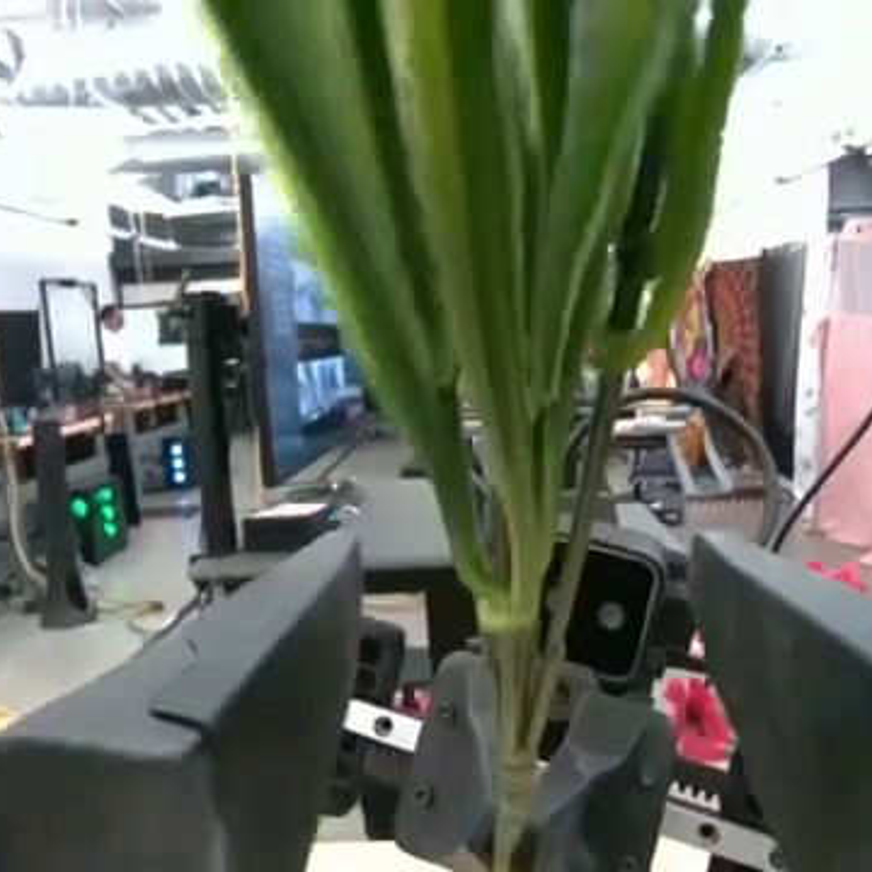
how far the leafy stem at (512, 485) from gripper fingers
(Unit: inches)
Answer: 0.6 inches
